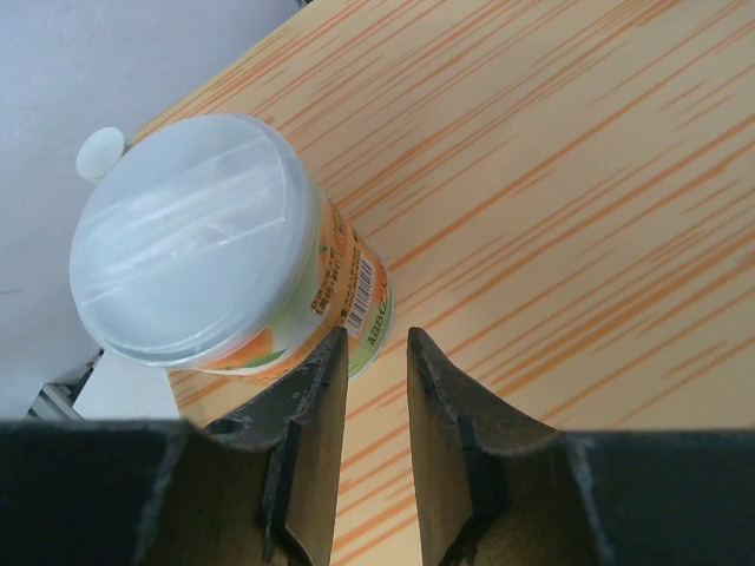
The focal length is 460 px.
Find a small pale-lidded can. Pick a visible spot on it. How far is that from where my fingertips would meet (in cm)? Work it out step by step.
Where the fingertips would meet: pixel (375, 335), depth ~ 14.9 cm
Small pale-lidded can: pixel (216, 262), depth ~ 11.5 cm
Ahead = object depth - fingertip depth = 11.5 - 14.9 = -3.4 cm
Right of the fingertips ~ -4.0 cm
Down from the fingertips ~ -2.2 cm
Distance = sqrt(ahead**2 + right**2 + down**2) = sqrt((-3.4)**2 + (-4.0)**2 + (-2.2)**2) = 5.7 cm
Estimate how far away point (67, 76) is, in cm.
53.5
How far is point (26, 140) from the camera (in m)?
0.529
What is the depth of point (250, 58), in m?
0.264
